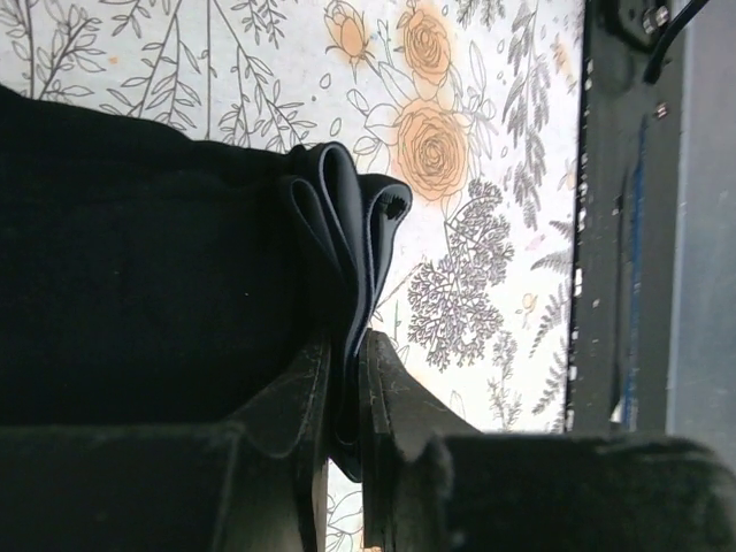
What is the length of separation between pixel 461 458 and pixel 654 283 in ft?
1.12

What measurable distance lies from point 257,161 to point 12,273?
7.0 centimetres

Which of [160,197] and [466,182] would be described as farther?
[466,182]

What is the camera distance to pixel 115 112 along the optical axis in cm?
12.9

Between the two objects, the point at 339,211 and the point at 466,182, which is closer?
the point at 339,211

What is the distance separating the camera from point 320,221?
0.12 m

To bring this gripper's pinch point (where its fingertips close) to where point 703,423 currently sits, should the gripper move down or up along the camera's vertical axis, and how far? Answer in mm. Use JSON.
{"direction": "down", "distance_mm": 93}

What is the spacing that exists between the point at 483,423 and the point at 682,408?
21.8 centimetres

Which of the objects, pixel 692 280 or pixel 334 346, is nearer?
pixel 334 346

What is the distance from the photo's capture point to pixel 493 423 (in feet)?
0.75

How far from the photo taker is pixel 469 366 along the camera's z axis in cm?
21.7

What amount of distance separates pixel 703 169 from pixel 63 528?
1.455 ft

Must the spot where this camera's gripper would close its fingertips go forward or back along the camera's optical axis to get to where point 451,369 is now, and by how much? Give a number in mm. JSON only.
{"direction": "forward", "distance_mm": 61}

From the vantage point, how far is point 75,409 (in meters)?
0.12

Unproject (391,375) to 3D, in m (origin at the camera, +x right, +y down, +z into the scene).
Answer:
(0.005, 0.021, 0.103)

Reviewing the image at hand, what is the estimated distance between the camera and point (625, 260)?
0.982 ft

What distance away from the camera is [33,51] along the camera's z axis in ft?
0.39

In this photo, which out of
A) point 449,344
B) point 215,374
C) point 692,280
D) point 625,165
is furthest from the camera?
point 692,280

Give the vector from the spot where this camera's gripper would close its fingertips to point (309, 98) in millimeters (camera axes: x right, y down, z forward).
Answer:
(-15, -80, 17)

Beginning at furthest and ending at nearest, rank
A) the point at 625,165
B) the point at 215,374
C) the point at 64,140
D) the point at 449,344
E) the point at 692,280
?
the point at 692,280
the point at 625,165
the point at 449,344
the point at 215,374
the point at 64,140

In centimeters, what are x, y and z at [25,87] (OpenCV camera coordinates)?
(-8.3, -4.5, 11.7)

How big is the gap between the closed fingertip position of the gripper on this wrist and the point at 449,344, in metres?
0.07

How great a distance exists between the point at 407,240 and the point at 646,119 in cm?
21.6

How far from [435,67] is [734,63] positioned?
0.35 m

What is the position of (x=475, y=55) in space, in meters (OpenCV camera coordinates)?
(0.047, -0.096, 0.217)

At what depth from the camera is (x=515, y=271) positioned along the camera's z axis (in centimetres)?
23.6

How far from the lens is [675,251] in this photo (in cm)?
34.0
